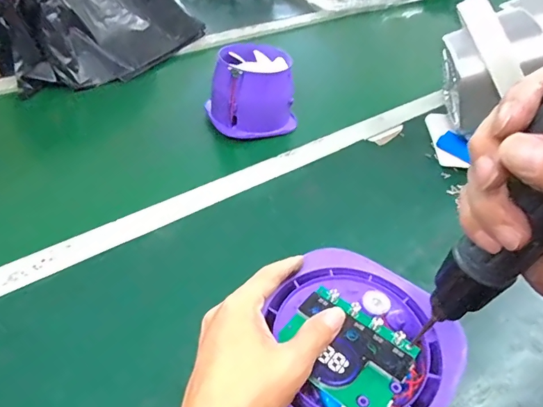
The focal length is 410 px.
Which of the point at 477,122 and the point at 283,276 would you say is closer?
the point at 283,276

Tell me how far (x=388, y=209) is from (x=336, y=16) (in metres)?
0.642

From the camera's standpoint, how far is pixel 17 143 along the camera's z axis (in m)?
0.728

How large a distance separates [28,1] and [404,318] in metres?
0.744

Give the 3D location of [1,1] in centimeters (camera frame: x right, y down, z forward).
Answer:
(-44.1, -33.1, 67.7)

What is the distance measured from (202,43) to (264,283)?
0.697 metres

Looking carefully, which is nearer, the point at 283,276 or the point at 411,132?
the point at 283,276

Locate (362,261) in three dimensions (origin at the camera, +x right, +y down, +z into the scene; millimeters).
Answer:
(74, 47, 338)

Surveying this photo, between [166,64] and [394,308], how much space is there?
0.677 m

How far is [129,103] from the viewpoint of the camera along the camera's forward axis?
30.61 inches

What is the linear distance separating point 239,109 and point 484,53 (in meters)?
0.323

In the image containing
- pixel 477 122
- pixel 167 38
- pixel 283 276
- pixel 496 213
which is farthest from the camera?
pixel 167 38

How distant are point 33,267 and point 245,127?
0.338m

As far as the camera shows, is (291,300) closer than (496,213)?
No

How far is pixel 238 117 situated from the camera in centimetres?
61.5

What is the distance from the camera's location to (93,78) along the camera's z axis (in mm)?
728

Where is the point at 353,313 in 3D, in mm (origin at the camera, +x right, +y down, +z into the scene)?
(60, 80, 302)

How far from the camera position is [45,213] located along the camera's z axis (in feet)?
2.517

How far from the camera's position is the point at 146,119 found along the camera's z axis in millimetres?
800

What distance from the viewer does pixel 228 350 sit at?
0.247m

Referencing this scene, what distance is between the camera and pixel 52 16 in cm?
67.7

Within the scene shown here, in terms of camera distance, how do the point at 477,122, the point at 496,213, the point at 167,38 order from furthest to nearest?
1. the point at 167,38
2. the point at 477,122
3. the point at 496,213

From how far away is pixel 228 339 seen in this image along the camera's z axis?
0.826ft
